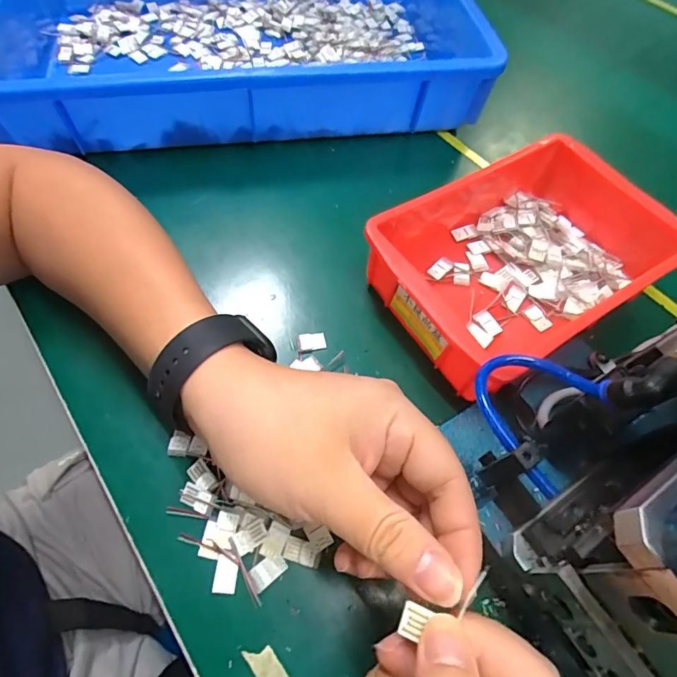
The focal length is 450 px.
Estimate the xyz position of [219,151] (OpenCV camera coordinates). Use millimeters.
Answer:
(-108, -170, 388)

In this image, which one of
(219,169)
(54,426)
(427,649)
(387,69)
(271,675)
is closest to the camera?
(427,649)

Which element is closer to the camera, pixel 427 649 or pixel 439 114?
pixel 427 649

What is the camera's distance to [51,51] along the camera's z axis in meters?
0.41

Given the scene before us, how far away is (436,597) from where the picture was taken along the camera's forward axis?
0.577 feet

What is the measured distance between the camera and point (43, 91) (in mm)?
298

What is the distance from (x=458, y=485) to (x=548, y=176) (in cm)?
28.9

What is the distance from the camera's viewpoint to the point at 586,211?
0.36 meters

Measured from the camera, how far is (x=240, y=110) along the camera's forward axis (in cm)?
35.2

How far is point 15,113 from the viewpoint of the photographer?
31.5 cm

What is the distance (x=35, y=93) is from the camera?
299 millimetres

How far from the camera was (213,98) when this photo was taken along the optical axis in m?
0.33

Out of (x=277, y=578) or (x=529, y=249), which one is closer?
(x=277, y=578)

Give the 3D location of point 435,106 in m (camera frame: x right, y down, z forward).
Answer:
(0.088, -0.211, 0.392)

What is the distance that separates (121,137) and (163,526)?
1.007 ft

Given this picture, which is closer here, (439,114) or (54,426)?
(439,114)

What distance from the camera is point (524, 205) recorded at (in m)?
0.37

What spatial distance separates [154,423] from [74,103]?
24.4 cm

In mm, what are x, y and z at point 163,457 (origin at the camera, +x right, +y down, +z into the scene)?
(-106, 71, 272)

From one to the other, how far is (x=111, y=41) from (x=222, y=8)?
130 mm

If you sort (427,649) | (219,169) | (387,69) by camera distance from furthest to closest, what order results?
(219,169), (387,69), (427,649)

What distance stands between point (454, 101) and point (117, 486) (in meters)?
0.40

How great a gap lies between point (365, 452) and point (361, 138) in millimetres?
324
